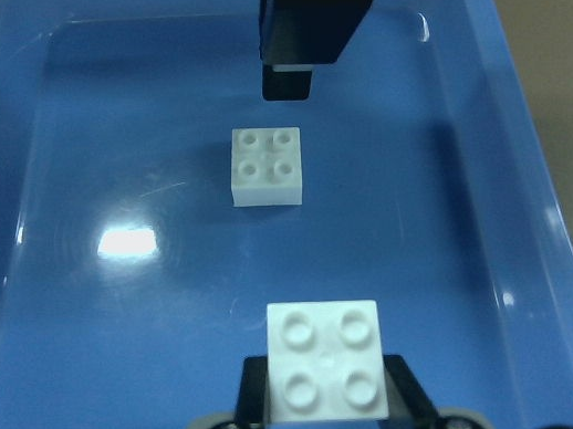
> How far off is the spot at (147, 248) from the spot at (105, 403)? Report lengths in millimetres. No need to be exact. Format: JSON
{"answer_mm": 68}
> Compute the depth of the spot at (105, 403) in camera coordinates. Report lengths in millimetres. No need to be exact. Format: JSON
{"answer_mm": 213}
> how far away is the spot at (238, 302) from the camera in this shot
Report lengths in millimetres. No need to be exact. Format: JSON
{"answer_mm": 229}
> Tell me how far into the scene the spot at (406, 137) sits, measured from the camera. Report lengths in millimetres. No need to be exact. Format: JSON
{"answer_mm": 264}
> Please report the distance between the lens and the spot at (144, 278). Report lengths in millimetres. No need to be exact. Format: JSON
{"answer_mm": 234}
